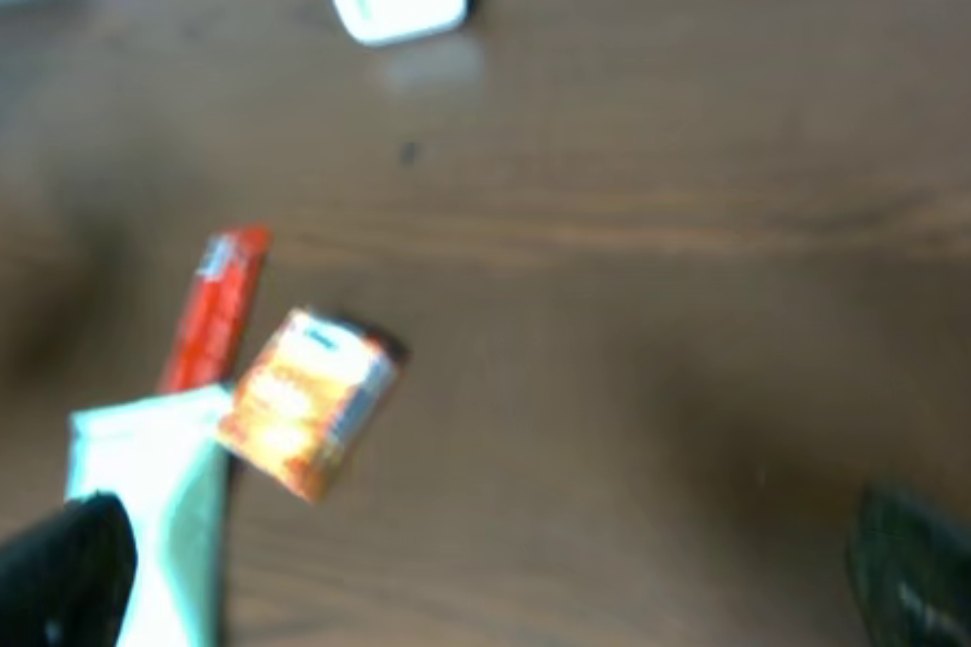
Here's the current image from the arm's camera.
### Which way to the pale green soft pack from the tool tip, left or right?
left

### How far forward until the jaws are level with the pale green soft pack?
approximately 205mm

